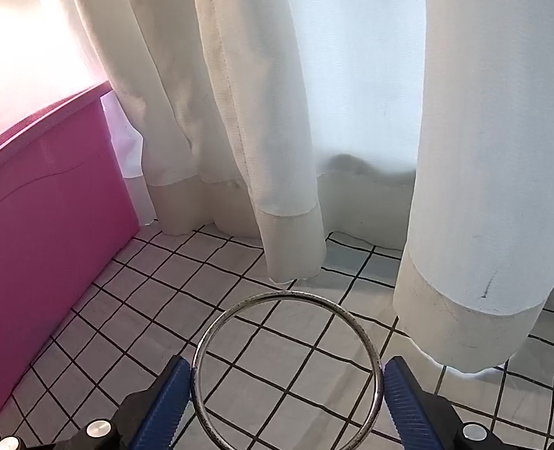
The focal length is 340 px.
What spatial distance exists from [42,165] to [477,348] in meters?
0.367

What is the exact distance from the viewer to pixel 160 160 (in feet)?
1.049

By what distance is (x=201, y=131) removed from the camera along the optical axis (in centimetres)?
27.9

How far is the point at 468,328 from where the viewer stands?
0.535 feet

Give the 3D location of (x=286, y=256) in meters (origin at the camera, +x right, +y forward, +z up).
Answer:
(0.008, 0.273, -0.025)

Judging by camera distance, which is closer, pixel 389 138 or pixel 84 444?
pixel 84 444

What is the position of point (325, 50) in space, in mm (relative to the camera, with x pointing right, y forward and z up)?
(33, 222, 129)

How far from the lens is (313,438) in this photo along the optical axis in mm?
177

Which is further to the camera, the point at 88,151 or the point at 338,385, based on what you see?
the point at 88,151

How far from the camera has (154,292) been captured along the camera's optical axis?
12.13 inches

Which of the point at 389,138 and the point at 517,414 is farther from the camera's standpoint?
the point at 389,138

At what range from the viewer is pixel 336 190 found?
11.90 inches

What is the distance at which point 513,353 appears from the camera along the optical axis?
0.179 m

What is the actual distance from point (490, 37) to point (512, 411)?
221mm

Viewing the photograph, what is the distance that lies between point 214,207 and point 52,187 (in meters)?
0.168

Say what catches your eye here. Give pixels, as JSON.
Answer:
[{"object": "thin silver bangle", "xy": [365, 338]}]

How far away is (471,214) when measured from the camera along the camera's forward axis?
0.433ft

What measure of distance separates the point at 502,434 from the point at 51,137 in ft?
1.393
